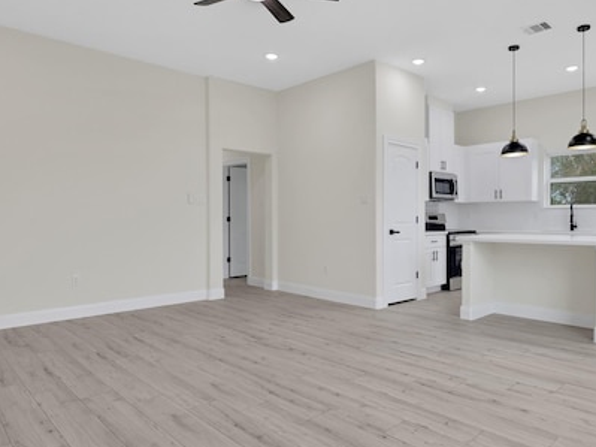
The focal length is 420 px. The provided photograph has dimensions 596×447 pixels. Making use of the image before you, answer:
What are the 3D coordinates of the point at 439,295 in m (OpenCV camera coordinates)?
(2.13, 1.07, 6.08)

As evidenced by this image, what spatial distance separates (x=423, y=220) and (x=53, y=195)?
4.57 meters

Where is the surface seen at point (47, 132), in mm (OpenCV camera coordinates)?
(-2740, -1010, 5136)

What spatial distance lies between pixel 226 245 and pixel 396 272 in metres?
4.02

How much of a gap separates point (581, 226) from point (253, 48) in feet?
17.8

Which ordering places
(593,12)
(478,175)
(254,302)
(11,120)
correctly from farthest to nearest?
(478,175) → (254,302) → (11,120) → (593,12)

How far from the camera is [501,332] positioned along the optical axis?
12.9 ft

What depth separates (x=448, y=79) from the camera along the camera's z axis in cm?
594

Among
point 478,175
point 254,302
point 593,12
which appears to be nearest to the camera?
point 593,12

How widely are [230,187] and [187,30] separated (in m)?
4.02

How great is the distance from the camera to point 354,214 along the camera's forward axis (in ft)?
18.4

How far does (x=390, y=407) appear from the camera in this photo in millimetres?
2524

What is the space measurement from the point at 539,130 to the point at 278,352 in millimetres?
5669

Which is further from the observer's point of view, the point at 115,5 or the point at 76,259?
the point at 76,259

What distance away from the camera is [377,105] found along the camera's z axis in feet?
17.4

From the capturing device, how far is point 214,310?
5.53 metres

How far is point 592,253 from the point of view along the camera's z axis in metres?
3.93

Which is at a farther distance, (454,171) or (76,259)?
(454,171)

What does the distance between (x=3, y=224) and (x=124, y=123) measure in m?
1.73

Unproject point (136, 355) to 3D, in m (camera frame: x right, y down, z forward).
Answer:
(-1.33, 1.11, 3.78)

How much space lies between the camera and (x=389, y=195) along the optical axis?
5.44 m

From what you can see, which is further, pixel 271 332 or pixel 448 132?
pixel 448 132

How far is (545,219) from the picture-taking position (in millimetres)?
6504
